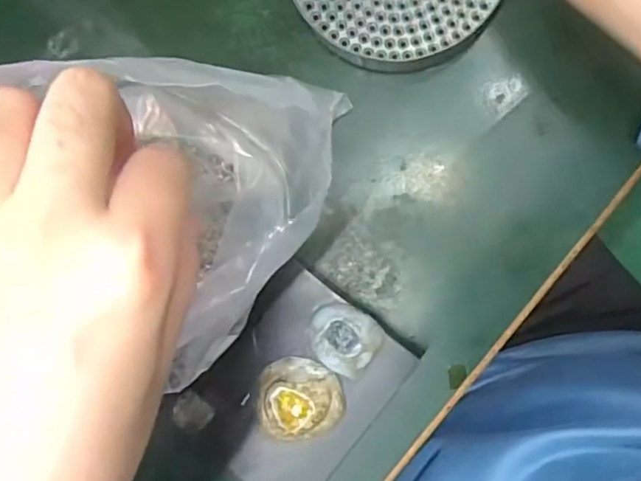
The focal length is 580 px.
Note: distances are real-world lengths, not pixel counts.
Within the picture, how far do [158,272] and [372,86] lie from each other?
189 mm

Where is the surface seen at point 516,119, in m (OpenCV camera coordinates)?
(0.102, -0.063, 0.295)

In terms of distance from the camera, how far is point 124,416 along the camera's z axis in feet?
0.496

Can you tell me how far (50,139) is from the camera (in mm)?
154

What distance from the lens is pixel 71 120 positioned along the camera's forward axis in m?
0.155

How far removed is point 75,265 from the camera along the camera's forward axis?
0.138 m

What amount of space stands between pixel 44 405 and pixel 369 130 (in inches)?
8.35

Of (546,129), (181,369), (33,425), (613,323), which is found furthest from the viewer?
(613,323)

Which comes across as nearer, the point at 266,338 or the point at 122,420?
the point at 122,420

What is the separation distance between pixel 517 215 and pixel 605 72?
8.4 centimetres

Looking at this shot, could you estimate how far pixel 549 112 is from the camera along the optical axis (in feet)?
0.959

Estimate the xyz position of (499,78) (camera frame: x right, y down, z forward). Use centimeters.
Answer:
(9.2, -8.3, 29.3)

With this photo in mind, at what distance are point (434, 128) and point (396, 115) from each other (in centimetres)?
2.1

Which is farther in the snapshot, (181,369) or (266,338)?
(266,338)

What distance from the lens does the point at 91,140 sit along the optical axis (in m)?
0.156

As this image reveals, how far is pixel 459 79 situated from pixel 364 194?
77mm

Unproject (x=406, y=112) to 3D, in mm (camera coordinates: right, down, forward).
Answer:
(45, -67, 300)

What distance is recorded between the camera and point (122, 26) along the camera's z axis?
12.91 inches

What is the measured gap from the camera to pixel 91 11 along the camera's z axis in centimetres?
33.1

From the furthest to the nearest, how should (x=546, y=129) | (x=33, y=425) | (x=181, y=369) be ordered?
(x=546, y=129) → (x=181, y=369) → (x=33, y=425)

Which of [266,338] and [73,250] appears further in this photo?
[266,338]

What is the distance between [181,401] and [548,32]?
0.856 feet

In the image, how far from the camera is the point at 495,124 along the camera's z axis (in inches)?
11.67
